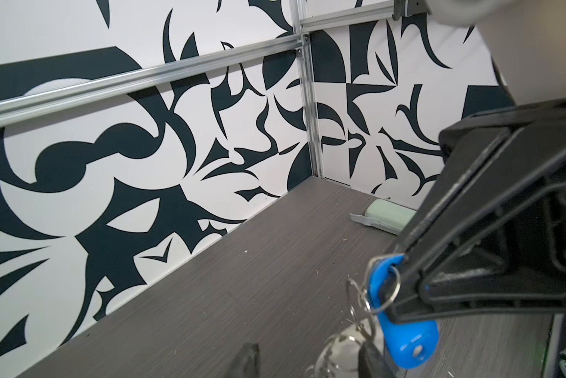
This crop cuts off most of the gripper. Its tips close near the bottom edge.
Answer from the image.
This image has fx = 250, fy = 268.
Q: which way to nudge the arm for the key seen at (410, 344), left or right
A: right
